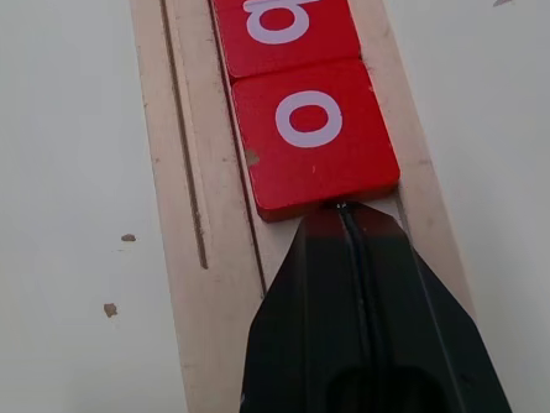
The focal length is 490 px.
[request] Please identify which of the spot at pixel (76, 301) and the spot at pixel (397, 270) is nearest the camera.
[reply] The spot at pixel (397, 270)
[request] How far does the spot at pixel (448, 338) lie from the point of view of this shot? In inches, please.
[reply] 2.5 inches
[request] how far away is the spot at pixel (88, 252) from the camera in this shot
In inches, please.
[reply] 4.7 inches
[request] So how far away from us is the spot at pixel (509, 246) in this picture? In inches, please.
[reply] 4.6 inches
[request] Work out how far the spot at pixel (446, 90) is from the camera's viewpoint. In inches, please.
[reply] 4.9 inches
